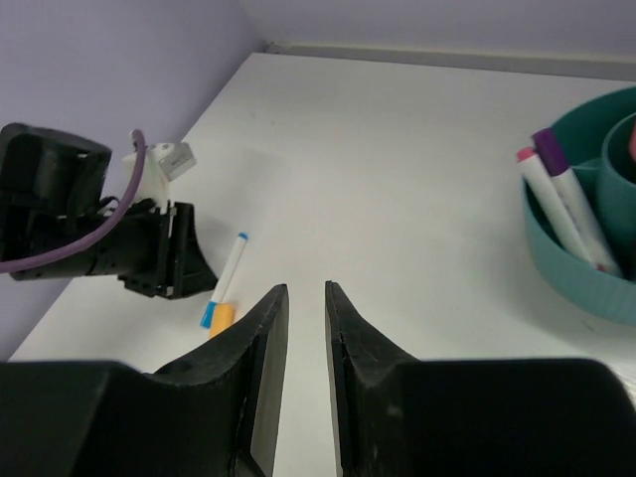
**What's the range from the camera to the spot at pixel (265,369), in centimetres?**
approximately 10.7 centimetres

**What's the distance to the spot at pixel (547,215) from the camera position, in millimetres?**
approximately 263 millimetres

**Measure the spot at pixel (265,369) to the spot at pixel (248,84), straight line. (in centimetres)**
approximately 66.4 centimetres

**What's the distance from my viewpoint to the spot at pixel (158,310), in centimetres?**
approximately 50.3 centimetres

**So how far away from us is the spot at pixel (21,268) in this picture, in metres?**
approximately 0.274 metres

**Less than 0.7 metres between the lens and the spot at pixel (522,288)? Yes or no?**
yes

